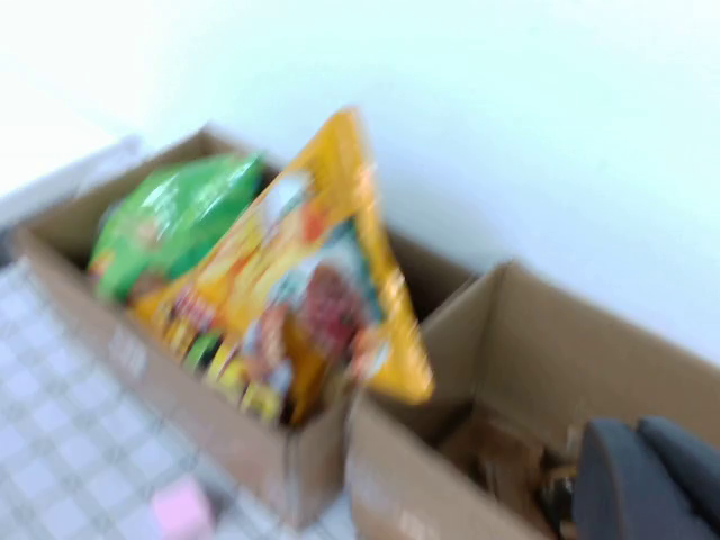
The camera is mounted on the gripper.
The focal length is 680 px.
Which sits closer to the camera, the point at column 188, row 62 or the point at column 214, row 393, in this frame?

the point at column 214, row 393

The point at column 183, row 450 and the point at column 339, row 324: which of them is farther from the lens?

the point at column 183, row 450

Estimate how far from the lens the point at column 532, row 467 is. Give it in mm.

528mm

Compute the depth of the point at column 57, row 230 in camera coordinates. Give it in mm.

570mm

